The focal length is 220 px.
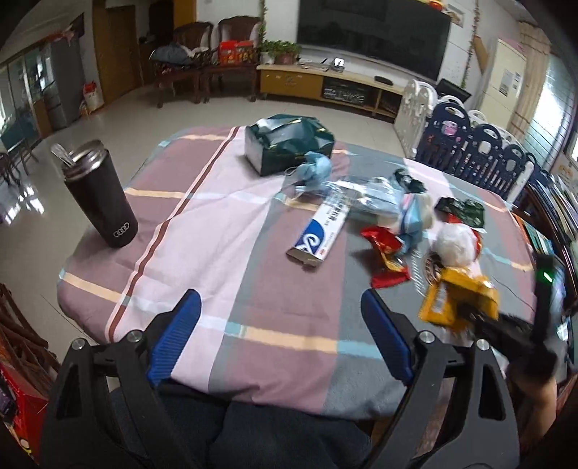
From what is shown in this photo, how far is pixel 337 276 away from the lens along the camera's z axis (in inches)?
10.59

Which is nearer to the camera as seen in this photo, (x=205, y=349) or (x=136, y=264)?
(x=205, y=349)

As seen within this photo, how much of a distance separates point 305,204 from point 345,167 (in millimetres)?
147

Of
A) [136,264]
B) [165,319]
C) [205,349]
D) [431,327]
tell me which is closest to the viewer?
[165,319]

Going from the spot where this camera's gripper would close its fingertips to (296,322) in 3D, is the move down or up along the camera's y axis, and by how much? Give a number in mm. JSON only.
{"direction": "down", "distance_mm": 65}

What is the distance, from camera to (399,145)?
161.6 cm

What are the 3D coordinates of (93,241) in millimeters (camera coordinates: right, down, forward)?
(-307, 16, 271)

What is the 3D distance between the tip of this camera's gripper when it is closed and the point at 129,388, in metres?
0.10

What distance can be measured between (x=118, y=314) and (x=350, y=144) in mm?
565

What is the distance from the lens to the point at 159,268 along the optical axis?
0.26 m

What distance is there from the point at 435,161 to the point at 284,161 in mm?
1547

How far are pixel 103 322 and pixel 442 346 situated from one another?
0.33m

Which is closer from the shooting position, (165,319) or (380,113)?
(165,319)

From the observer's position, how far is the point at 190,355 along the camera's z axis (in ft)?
0.63

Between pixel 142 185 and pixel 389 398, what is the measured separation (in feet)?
1.68

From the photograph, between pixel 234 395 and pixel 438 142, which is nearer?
pixel 234 395

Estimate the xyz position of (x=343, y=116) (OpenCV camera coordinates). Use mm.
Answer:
(610, -1112, 1879)

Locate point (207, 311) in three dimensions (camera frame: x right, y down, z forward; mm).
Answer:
(-81, 90, 229)

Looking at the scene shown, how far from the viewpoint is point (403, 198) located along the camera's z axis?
0.28 metres

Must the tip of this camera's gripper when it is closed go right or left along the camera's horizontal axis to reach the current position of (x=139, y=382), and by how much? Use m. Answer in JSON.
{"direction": "left", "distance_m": 0.046}

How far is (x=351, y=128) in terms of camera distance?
1.70 m

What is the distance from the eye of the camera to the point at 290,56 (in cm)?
172.6

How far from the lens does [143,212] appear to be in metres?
0.32

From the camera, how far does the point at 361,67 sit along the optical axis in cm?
184.2

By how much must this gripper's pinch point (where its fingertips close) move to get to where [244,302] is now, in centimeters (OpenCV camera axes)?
(-4.0, 4.6, 11.1)

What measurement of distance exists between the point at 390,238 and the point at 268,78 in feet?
7.19

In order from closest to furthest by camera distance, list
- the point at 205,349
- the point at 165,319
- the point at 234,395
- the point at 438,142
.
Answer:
the point at 165,319
the point at 234,395
the point at 205,349
the point at 438,142
